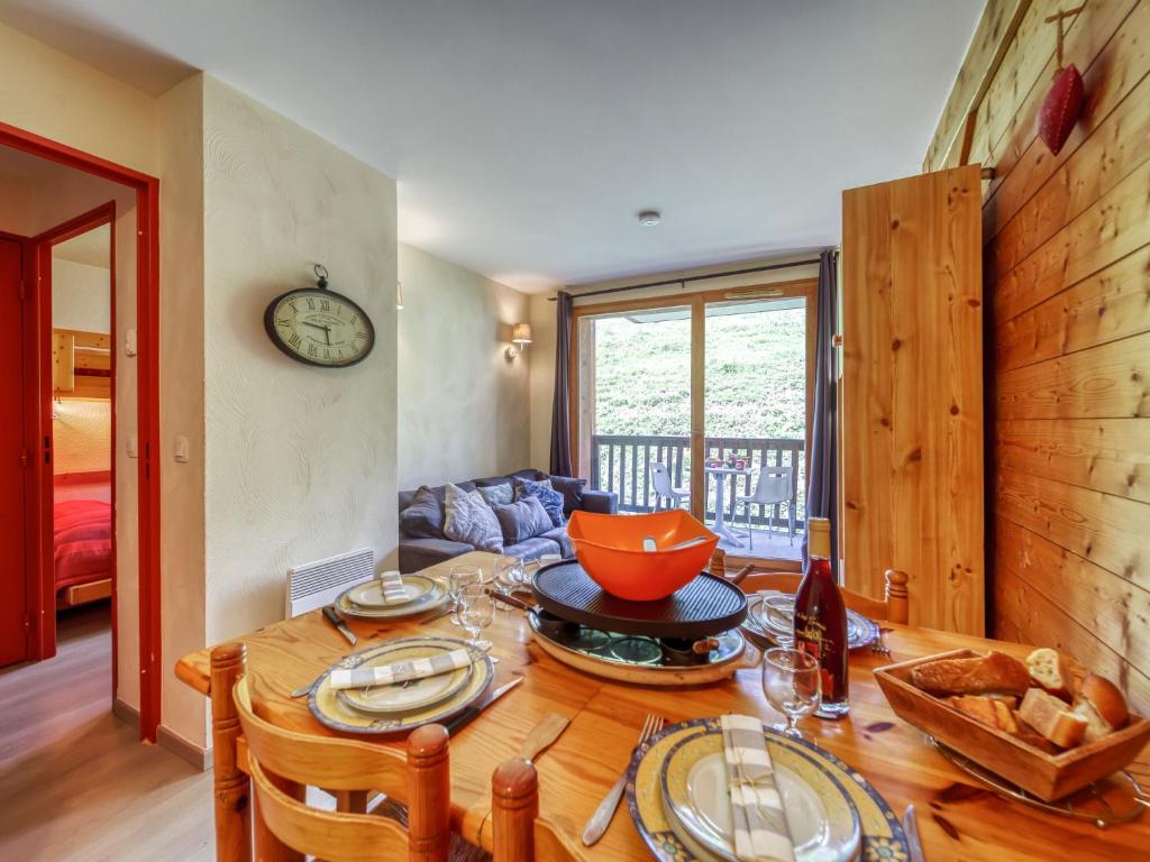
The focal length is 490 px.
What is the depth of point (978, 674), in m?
0.776
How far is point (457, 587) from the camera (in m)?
1.301
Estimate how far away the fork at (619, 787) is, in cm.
60.0
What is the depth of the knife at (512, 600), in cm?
128.5
